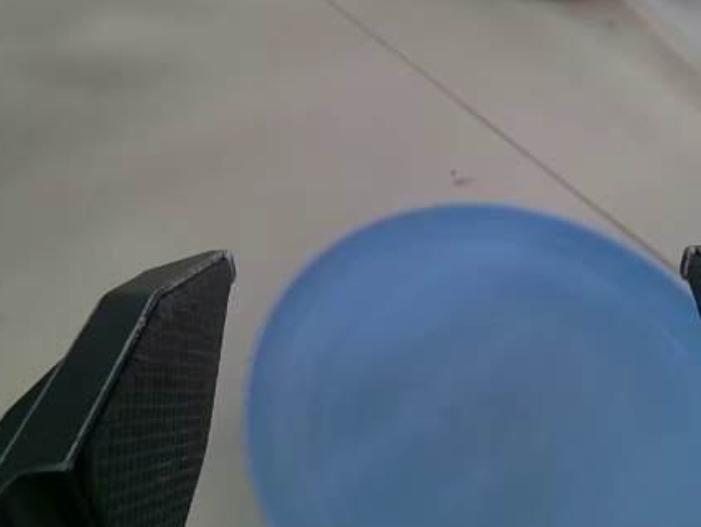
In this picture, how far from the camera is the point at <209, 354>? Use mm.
93 mm
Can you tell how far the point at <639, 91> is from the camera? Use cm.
38 cm
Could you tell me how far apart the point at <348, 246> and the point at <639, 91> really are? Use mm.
228 mm
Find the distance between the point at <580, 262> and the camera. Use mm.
280 mm
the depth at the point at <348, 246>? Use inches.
11 in
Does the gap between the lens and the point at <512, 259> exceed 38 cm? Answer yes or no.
no
